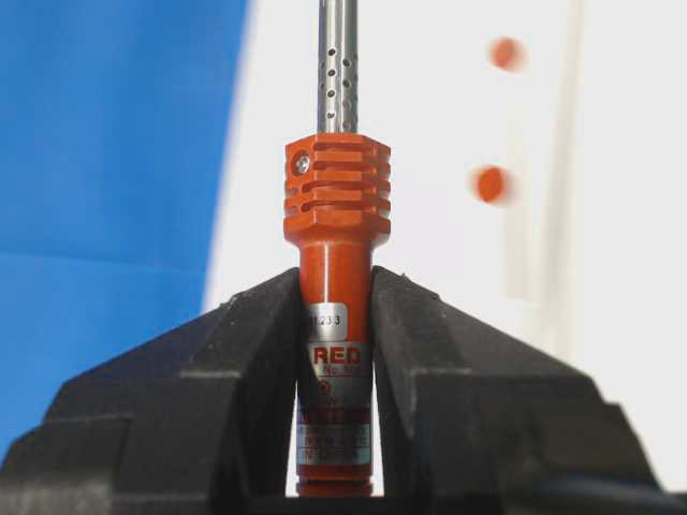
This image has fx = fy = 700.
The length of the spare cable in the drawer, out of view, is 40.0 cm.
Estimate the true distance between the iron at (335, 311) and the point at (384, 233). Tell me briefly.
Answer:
About 2.1 cm, straight-line.
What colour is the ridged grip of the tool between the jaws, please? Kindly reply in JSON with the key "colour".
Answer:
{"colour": "orange"}
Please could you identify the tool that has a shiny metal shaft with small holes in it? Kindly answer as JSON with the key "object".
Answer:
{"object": "soldering iron"}
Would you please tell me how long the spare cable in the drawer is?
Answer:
40.0 cm
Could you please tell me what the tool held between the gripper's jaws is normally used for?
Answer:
Melting solder to join parts
